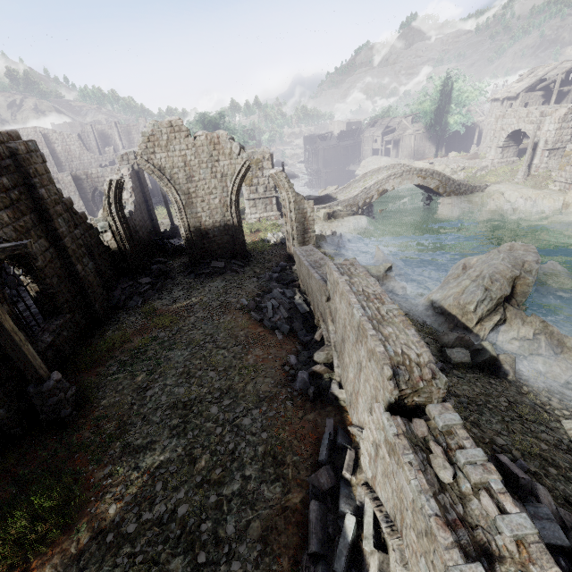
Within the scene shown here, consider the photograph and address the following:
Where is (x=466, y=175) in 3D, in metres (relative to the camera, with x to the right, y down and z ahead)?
(23.20, -14.22, 36.84)

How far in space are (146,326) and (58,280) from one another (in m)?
3.40

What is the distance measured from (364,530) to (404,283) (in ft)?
43.2

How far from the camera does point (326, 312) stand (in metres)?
8.26

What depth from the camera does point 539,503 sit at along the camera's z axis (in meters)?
4.59

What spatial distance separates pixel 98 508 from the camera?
549 cm

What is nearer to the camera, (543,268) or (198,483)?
(198,483)

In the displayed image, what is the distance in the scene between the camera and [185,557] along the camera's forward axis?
15.2 ft

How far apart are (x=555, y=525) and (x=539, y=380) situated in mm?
6371

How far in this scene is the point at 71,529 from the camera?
522 cm

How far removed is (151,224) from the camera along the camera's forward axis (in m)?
24.0

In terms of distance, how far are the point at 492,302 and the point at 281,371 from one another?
8.82 metres

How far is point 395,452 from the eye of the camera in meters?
3.31

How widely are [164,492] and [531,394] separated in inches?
384

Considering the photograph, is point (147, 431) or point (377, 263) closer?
point (147, 431)

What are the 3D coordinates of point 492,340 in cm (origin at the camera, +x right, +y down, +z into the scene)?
(815, 214, 1132)

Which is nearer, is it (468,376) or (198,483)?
(198,483)

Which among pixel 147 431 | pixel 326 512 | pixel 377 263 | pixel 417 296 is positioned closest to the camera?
pixel 326 512

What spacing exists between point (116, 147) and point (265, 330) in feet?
205

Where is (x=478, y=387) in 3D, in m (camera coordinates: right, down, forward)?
(5.52, 2.91, 8.20)

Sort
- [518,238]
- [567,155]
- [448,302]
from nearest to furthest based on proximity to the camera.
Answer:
[448,302] → [518,238] → [567,155]

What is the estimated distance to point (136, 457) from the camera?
6.36 meters

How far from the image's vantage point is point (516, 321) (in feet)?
36.6
